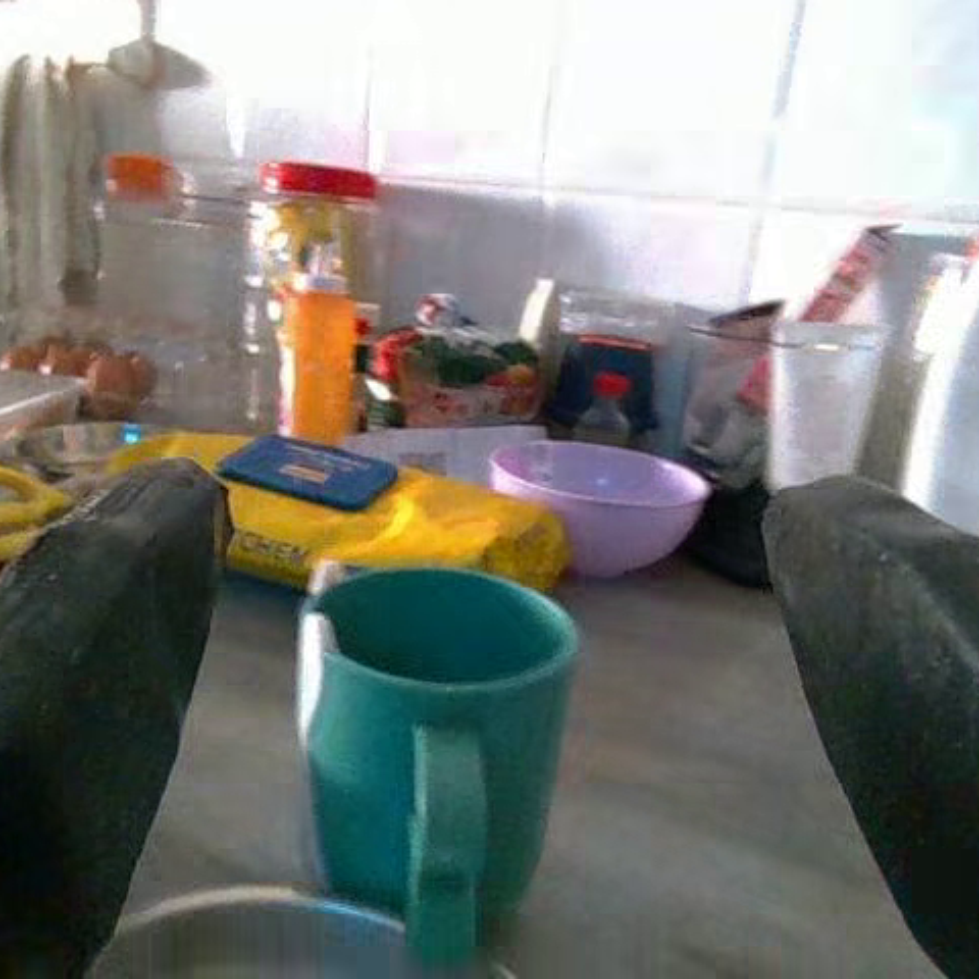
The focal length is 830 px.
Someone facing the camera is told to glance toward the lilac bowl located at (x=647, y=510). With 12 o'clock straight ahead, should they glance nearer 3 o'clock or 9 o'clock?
9 o'clock.
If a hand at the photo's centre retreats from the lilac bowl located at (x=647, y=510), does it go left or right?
Left.
